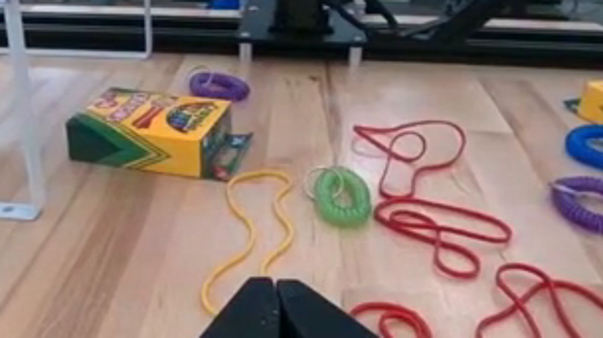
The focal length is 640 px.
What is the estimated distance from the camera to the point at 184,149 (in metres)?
0.407

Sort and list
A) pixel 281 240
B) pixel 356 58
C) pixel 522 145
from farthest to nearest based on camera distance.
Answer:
1. pixel 356 58
2. pixel 522 145
3. pixel 281 240

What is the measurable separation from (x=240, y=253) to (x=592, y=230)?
204mm

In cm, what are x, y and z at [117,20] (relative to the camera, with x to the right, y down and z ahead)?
(-19.5, -15.7, 66.5)

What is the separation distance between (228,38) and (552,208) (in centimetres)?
36.2

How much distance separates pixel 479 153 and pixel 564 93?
168mm

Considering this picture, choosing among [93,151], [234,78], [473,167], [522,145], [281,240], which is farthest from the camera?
[234,78]

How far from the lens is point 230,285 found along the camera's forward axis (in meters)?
0.317

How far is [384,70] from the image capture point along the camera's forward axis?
0.634m

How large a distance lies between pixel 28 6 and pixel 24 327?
53.5 centimetres

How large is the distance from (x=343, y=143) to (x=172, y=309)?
21.8 cm

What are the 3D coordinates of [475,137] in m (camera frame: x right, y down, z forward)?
(0.127, -0.023, 0.498)

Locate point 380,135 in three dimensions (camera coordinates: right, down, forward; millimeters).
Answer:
(57, -25, 492)

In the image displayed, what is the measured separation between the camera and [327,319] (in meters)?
0.087

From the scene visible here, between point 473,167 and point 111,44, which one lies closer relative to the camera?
point 473,167

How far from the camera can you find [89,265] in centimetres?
32.3

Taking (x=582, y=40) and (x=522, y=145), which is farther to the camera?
(x=582, y=40)

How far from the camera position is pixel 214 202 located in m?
0.389

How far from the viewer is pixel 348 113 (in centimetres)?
53.0

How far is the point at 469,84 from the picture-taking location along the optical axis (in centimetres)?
60.9

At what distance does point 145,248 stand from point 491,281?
181mm

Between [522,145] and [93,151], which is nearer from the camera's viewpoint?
[93,151]

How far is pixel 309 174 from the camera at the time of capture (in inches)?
16.91
